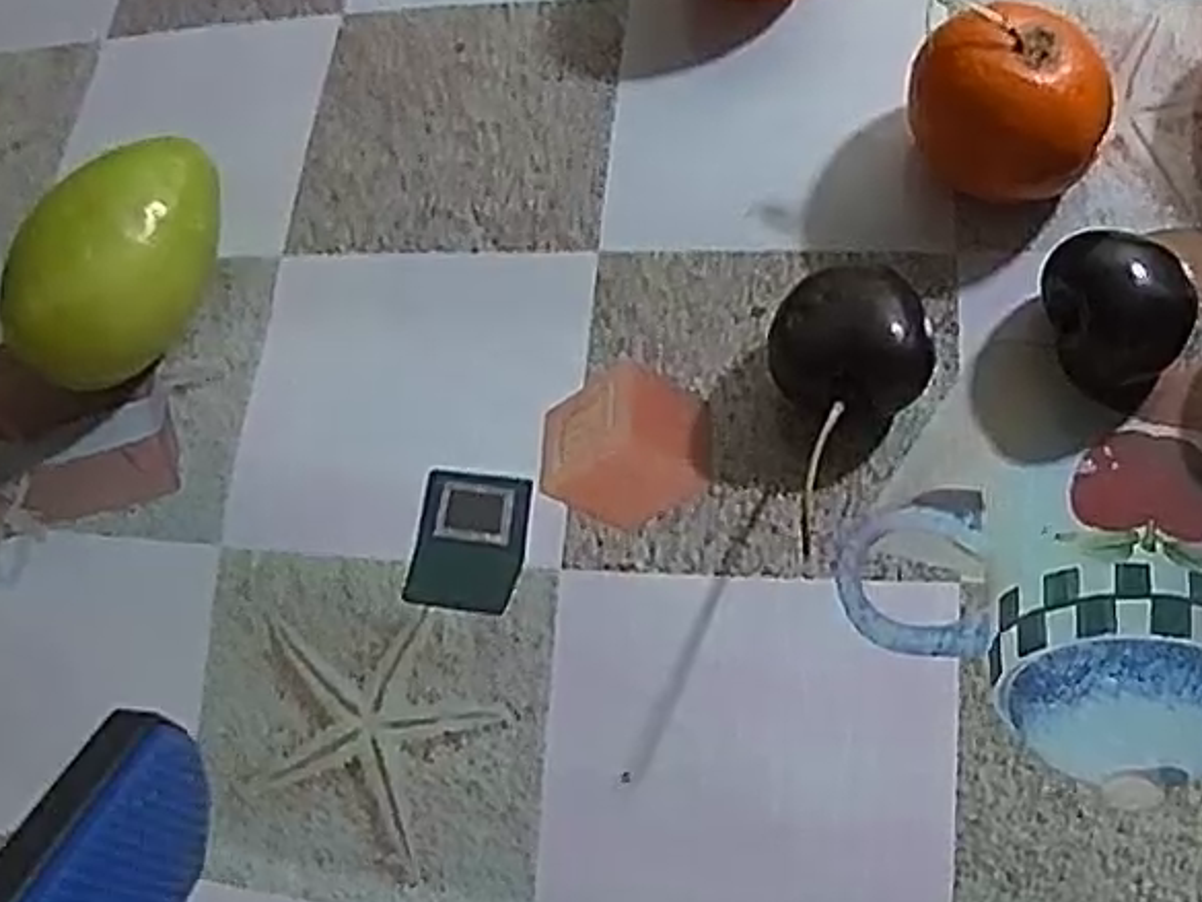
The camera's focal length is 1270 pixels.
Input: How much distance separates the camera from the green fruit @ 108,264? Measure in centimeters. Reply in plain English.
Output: Seen from the camera, the green fruit @ 108,264 lies at a depth of 21.6 centimeters.
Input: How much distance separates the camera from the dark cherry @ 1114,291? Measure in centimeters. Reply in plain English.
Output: Seen from the camera, the dark cherry @ 1114,291 lies at a depth of 20.3 centimeters.
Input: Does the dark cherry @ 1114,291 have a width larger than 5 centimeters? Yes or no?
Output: no
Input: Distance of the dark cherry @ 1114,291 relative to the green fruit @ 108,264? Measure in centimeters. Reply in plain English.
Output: The green fruit @ 108,264 and the dark cherry @ 1114,291 are 18.0 centimeters apart.
